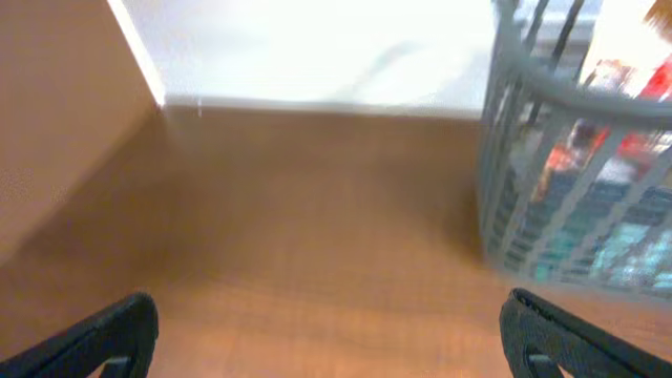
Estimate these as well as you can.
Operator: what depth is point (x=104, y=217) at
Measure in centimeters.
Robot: About 52.3 cm from the camera.
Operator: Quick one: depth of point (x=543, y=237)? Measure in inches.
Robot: I'd estimate 12.8 in.
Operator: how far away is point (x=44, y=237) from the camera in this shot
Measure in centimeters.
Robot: 50.2 cm.
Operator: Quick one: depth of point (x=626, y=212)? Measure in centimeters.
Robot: Close to 26.6 cm.
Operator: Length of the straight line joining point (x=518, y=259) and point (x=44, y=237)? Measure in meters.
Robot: About 0.646 m.
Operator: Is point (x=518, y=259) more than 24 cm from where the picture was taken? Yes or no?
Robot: Yes
